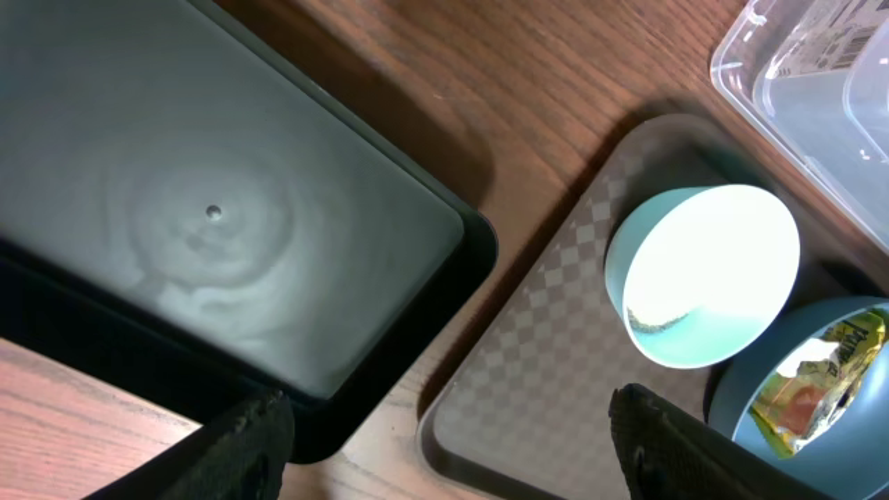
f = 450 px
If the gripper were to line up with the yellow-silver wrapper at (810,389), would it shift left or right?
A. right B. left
A
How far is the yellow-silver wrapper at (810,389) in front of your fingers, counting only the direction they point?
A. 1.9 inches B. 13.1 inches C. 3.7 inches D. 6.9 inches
D
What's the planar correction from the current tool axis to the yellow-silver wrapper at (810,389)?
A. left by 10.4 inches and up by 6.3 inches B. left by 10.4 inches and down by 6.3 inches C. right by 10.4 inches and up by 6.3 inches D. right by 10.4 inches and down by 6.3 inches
D
